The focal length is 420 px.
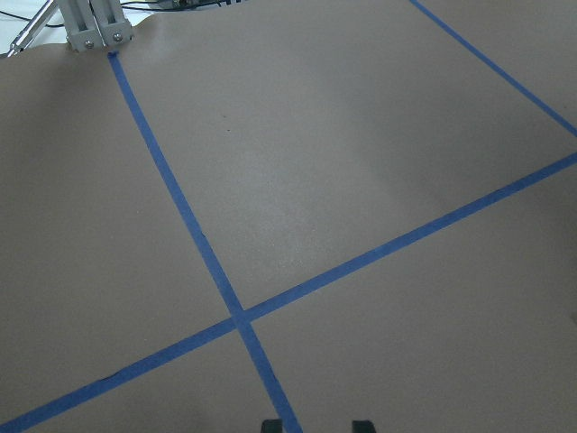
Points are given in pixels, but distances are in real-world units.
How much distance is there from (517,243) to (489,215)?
33 mm

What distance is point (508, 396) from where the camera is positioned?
288 millimetres

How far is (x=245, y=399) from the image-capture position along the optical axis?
0.28 metres

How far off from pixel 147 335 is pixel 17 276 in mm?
119

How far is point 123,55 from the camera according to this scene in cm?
48.2

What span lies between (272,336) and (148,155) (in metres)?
0.21

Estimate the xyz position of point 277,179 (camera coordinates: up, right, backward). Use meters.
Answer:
(0.036, -0.010, -0.390)

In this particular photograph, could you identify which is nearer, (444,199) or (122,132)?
(444,199)

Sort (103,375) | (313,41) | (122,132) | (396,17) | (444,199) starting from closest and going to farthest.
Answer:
1. (103,375)
2. (444,199)
3. (122,132)
4. (313,41)
5. (396,17)

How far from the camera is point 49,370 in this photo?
11.36 inches

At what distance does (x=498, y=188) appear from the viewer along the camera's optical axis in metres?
0.39

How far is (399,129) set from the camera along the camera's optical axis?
16.99 inches

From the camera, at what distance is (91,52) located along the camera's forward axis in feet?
1.58

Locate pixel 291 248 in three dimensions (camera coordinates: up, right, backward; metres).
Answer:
(-0.025, 0.003, -0.349)

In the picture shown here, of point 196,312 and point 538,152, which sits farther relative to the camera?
point 538,152

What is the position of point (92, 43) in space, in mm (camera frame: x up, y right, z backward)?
(199, -224, -477)

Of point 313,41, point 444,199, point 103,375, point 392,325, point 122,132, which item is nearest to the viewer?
point 103,375

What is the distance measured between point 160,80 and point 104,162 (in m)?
0.12

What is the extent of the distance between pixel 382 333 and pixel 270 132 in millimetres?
224

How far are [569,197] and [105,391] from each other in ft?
1.39

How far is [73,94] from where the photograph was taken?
0.45m

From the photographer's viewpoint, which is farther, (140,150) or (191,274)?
(140,150)

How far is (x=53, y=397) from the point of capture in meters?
0.28
